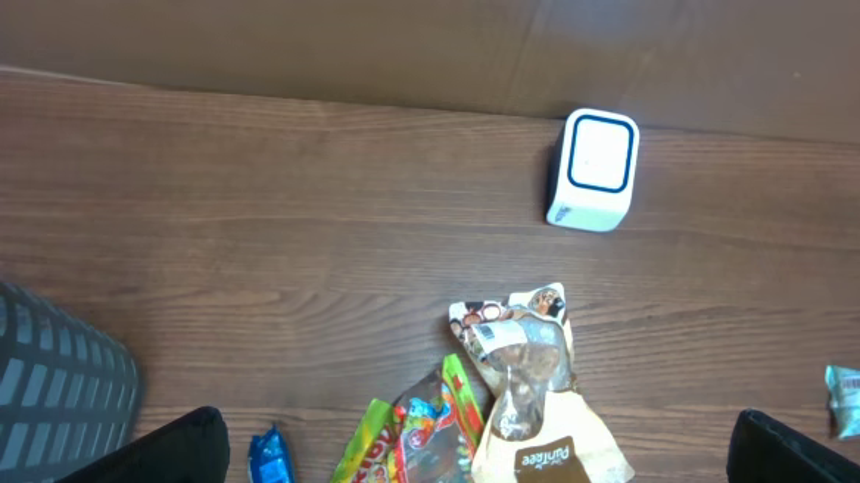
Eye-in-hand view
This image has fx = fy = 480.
Input: to point at the snack pouch @ column 404, row 469 how must the gripper move in left right and up down
Answer in a sentence.
Output: Depth aside, aligning with the snack pouch @ column 404, row 469 needs a move of 0.065 m left and 0.291 m down.
Input: Tool tip moves 0.5 m along its heading. Still short of the snack pouch @ column 404, row 469 afterwards? Write 1 for yes and 0 for no.
Output: 0
